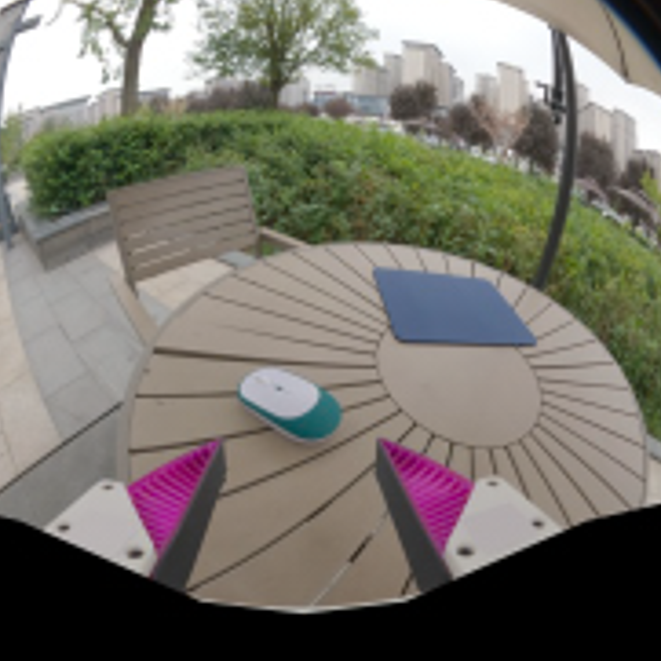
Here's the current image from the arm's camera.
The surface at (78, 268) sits 193.7 centimeters from the camera.
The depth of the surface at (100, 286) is 175.7 centimeters.
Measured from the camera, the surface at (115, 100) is 272.1 centimeters away.
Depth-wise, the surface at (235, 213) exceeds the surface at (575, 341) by 48.3 centimeters.
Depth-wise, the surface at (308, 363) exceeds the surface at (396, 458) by 22.6 centimeters.
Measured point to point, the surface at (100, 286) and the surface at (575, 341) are 242.5 centimeters apart.
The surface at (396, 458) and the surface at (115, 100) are 510.8 centimeters apart.
